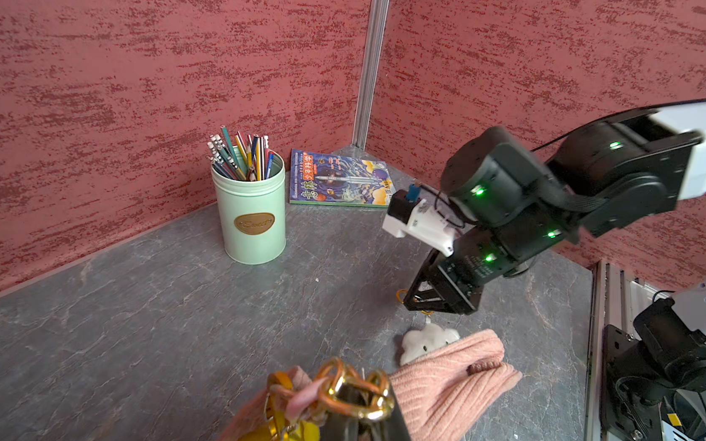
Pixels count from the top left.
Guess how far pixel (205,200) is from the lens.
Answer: 61.3 cm
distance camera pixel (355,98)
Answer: 86.5 cm
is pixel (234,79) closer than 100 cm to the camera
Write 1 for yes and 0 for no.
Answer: 1
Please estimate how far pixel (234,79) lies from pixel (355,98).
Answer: 40.2 cm
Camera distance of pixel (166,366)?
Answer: 35.7 cm
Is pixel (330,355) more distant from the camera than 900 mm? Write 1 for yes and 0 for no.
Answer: 0
